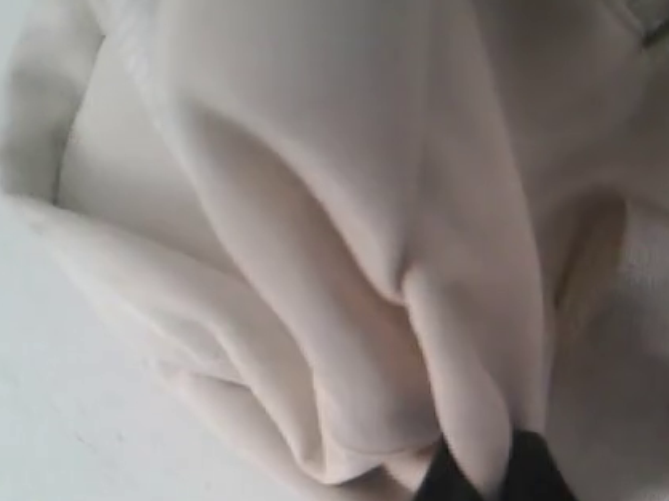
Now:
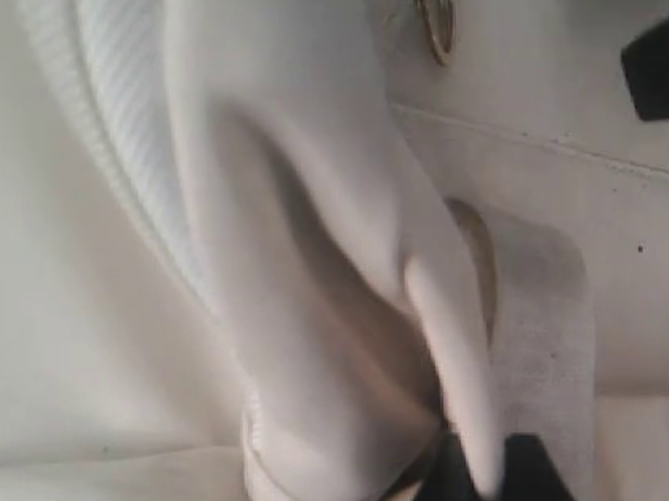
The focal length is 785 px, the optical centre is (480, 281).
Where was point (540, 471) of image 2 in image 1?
on the gripper
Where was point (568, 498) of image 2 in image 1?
on the gripper
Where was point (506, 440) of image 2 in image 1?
on the gripper
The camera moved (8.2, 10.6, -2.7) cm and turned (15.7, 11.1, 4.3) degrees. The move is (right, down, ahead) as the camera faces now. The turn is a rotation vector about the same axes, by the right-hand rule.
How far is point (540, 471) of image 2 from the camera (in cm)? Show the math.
Match in image 1: it moves with the camera, so can't triangulate
Depth by eye ≈ 10.2 cm
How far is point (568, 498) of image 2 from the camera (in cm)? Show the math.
Match in image 1: it moves with the camera, so can't triangulate
Depth by eye ≈ 9.3 cm
